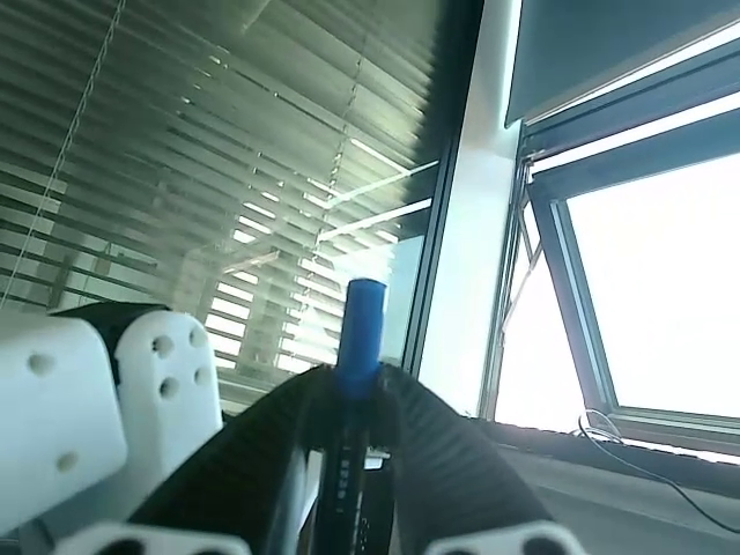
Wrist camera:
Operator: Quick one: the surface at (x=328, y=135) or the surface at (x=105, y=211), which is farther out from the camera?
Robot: the surface at (x=328, y=135)
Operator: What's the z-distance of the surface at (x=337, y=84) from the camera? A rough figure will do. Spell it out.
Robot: seventy-six centimetres
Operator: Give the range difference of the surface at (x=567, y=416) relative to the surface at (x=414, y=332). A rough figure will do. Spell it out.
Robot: sixteen centimetres
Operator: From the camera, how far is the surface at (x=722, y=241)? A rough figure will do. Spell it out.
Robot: seventy-four centimetres
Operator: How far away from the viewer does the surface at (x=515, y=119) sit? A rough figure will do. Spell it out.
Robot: eighty-six centimetres
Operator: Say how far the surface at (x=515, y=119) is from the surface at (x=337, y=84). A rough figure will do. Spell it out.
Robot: thirty centimetres
